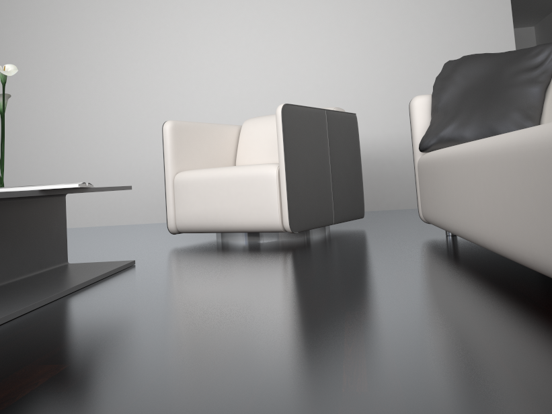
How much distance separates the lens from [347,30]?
4.81 metres

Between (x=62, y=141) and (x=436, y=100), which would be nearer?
(x=436, y=100)

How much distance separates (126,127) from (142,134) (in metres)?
0.15

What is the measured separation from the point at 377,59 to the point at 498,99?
2459 millimetres

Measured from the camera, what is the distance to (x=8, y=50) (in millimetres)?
5189

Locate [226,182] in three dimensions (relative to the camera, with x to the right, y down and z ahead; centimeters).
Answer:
(-24, -12, 293)

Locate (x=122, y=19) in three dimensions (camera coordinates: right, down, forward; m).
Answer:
(-1.36, -1.65, 5.04)

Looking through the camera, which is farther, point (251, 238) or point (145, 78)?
point (145, 78)

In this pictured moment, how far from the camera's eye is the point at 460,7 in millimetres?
4684

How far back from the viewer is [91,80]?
201 inches

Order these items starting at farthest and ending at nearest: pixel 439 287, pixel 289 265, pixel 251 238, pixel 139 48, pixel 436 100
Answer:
pixel 139 48
pixel 251 238
pixel 436 100
pixel 289 265
pixel 439 287

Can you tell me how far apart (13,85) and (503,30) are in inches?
167

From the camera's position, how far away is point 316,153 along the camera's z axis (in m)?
2.99

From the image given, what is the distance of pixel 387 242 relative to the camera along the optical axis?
2632 millimetres

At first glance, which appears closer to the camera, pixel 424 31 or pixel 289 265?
pixel 289 265

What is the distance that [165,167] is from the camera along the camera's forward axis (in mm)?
3132

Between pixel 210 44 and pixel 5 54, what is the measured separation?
6.30 ft

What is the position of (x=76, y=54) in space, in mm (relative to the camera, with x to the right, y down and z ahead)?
(-1777, -1349, 5108)

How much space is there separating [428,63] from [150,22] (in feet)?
7.87

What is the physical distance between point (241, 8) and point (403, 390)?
4.51 metres

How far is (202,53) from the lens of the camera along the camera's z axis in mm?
4966

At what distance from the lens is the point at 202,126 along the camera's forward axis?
335 centimetres

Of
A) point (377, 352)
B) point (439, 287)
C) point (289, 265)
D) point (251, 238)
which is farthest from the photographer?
point (251, 238)
